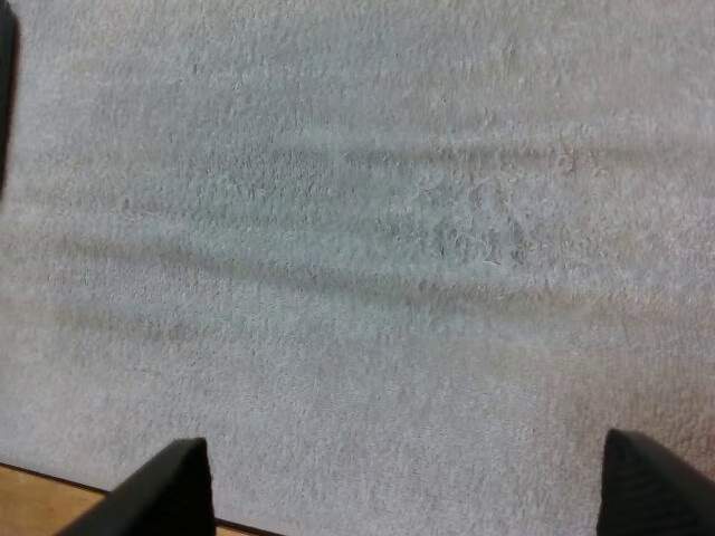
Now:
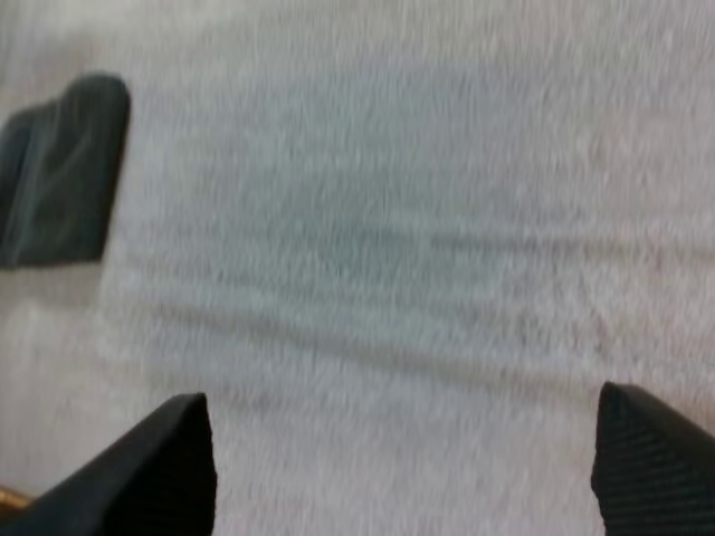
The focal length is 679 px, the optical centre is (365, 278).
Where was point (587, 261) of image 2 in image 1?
[503, 168]
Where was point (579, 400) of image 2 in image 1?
[496, 306]
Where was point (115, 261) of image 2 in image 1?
[14, 196]
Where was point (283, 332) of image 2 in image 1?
[196, 259]
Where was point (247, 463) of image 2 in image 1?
[165, 396]
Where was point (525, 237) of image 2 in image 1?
[441, 146]
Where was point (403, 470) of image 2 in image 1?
[326, 389]
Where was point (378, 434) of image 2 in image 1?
[299, 356]
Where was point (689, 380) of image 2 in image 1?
[602, 278]
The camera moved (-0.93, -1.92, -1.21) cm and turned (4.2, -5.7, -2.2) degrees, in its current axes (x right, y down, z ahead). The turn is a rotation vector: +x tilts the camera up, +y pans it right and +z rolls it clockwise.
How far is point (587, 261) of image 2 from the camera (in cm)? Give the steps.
In image 1: (503, 168)
Lens distortion: small
Without the rotation = (503, 168) rotated by (-4.2, 5.7, 2.2) degrees = (577, 223)
Disparity in y = 223 - 261 = -38 px
Pixels from centre = 223 - 278 = -55 px
Depth = (focal length * move down - pixels from centre * move ahead) / disparity = (679 * (-1.92) - (-55) * (-1.21)) / (-38) = (-1303.68 - 66.55) / (-38) = -1370.23 / (-38) = 36.1 cm
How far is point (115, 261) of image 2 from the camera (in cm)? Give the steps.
In image 1: (14, 196)
Lens distortion: small
Without the rotation = (14, 196) rotated by (-4.2, 5.7, 2.2) degrees = (100, 237)
Disparity in y = 237 - 261 = -24 px
Pixels from centre = 237 - 278 = -41 px
Depth = (focal length * move down - pixels from centre * move ahead) / disparity = (679 * (-1.92) - (-41) * (-1.21)) / (-24) = (-1303.68 - 49.61) / (-24) = -1353.29 / (-24) = 56.4 cm
